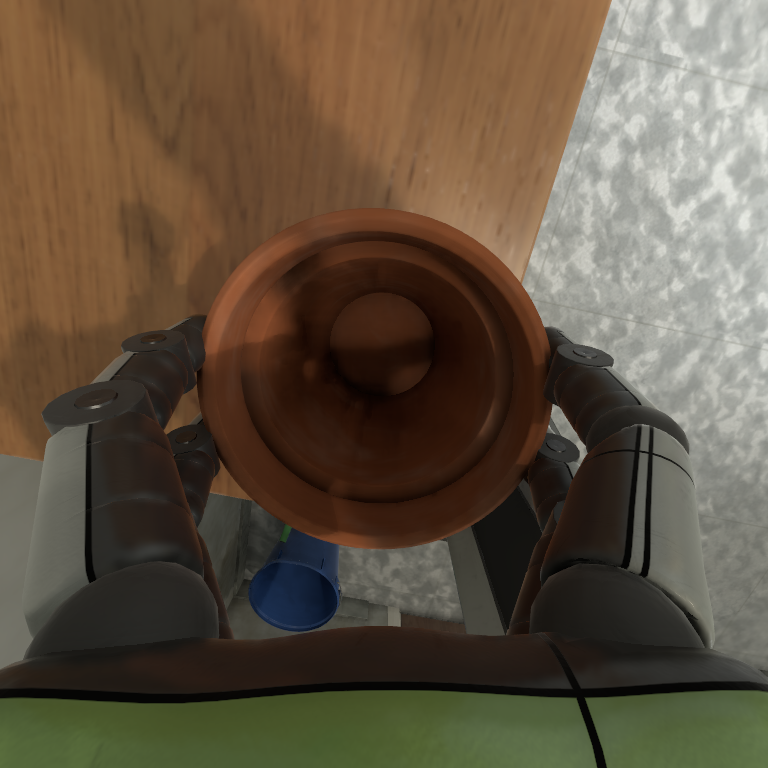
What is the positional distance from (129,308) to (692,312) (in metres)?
1.352

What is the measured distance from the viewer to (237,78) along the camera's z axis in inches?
7.47

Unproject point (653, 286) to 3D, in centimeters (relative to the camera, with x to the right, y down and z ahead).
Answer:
(78.6, -28.4, 99.4)

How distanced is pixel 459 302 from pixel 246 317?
8.4 centimetres

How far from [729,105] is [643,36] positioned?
0.928ft

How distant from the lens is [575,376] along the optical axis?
97 millimetres

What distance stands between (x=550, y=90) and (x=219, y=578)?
4.432 ft

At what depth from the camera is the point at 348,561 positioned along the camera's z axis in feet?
4.355

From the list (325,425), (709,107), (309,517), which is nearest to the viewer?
(309,517)

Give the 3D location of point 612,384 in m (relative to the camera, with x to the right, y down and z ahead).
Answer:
(0.058, 0.000, 0.087)

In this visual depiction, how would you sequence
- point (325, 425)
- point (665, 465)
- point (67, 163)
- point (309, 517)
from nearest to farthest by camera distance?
point (665, 465), point (309, 517), point (325, 425), point (67, 163)

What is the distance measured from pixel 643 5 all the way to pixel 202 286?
124.8cm

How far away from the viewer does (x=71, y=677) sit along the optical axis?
2.9 cm

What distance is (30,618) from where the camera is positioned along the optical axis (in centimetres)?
3.8

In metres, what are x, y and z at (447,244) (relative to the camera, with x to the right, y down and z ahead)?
(0.019, -0.042, 0.102)

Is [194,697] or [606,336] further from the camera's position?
[606,336]

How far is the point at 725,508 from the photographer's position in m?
1.217

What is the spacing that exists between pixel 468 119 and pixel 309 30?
97 millimetres

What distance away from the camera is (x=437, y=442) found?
0.556ft

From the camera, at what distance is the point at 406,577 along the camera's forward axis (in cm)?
134.5

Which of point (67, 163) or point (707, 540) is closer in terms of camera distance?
point (67, 163)

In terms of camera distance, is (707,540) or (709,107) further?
(707,540)

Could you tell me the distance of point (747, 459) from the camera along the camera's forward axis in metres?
1.157
